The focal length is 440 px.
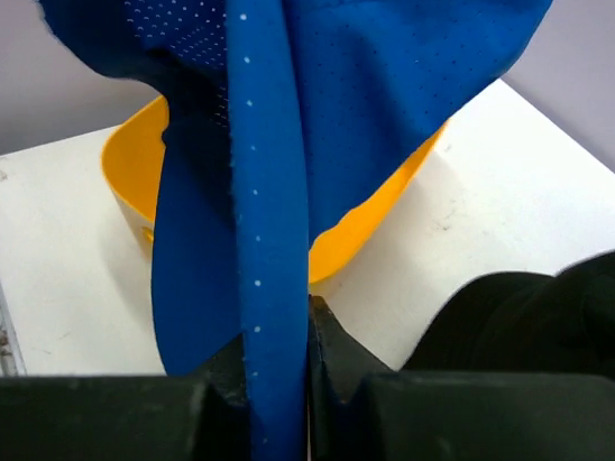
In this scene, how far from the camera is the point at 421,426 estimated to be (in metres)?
0.03

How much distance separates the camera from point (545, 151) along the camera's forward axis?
1.957 feet

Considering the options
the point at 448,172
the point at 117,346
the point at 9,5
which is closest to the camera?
the point at 117,346

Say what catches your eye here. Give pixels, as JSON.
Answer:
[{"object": "blue fabric", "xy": [272, 199]}]

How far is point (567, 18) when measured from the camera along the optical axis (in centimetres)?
58.2

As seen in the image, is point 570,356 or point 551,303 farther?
point 551,303

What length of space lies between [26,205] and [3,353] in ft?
0.50

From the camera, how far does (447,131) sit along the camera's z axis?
58.9cm

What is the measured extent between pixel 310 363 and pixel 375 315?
0.33 metres

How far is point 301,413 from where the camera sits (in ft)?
0.29

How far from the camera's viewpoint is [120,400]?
0.03 metres

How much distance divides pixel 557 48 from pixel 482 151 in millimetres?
186

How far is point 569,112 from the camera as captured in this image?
621 millimetres

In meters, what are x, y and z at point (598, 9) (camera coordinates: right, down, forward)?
(0.355, -0.270, 0.549)

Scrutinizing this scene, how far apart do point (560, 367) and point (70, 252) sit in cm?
39.6

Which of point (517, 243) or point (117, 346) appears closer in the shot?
point (117, 346)

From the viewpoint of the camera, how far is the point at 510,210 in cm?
51.8

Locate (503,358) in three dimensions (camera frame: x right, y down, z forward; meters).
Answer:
(0.100, 0.065, 0.225)
